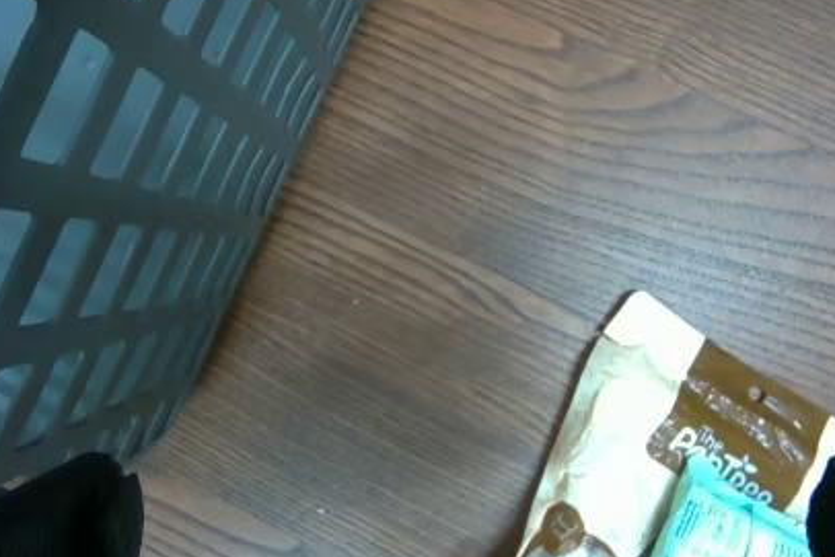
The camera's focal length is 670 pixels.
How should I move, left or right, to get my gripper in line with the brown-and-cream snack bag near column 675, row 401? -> right
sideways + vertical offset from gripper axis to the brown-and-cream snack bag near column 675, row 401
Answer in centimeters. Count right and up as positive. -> 10.4, -12.3
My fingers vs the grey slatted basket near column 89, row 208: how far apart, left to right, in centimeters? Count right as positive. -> -8.7
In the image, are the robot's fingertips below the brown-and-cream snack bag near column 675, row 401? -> yes
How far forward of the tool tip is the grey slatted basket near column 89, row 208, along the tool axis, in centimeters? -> 7.8
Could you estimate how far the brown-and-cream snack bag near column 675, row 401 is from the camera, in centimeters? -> 30.9
